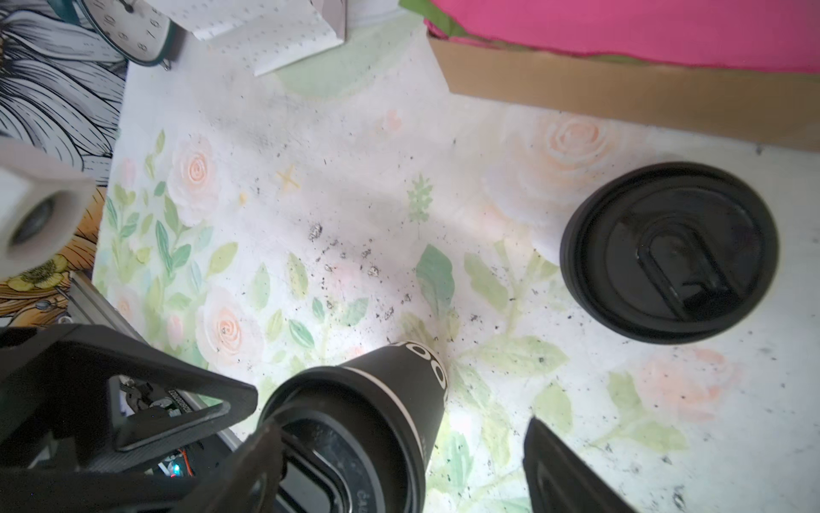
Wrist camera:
Sideways and up-down adjustment to point the claw at the lid at (x=670, y=239)? I need it in mm. 132 to the right, then 36 up
How far to go forward till I'm level with the lid at (x=670, y=239)? I need it in mm. 72
